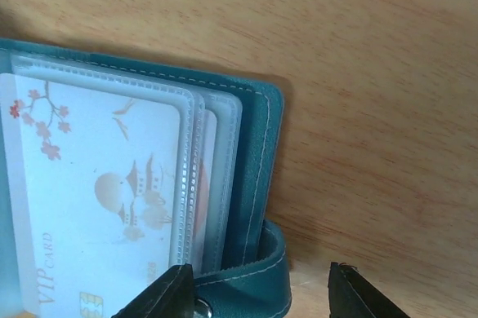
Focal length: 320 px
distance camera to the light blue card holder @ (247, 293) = 9.1 cm
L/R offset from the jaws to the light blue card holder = left: 0.4 cm
